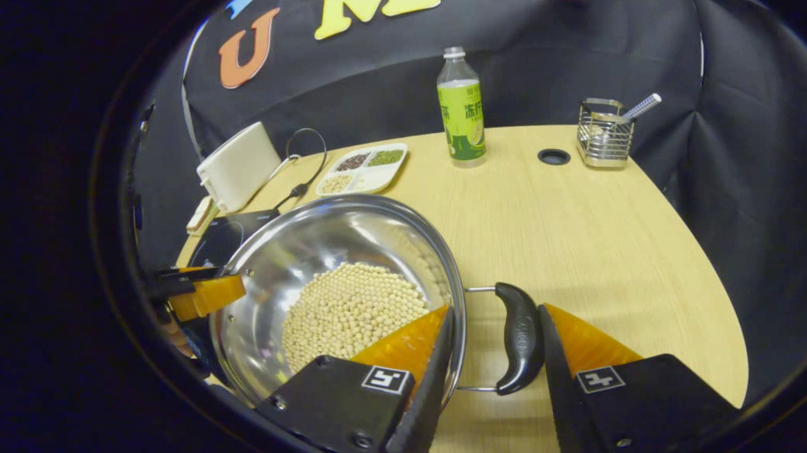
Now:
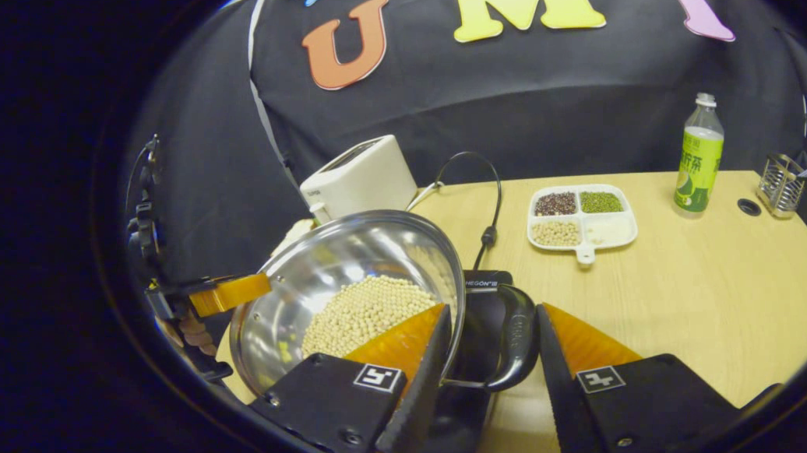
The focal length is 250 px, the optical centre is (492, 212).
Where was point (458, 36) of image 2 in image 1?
[317, 35]
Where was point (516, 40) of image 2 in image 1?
[361, 30]
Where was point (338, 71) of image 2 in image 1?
[237, 73]
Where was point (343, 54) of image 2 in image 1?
[242, 59]
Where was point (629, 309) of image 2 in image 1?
hidden
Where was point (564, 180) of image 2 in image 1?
[376, 143]
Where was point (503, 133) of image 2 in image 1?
[346, 109]
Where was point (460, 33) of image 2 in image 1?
[319, 32]
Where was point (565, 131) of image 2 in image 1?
[394, 101]
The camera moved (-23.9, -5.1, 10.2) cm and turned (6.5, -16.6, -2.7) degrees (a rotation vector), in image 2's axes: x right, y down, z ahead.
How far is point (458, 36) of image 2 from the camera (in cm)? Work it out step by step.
In image 1: (317, 35)
Lens distortion: too large to triangulate
Depth ~ 45.9 cm
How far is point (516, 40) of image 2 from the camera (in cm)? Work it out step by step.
In image 1: (361, 30)
Lens distortion: too large to triangulate
Depth ~ 44.7 cm
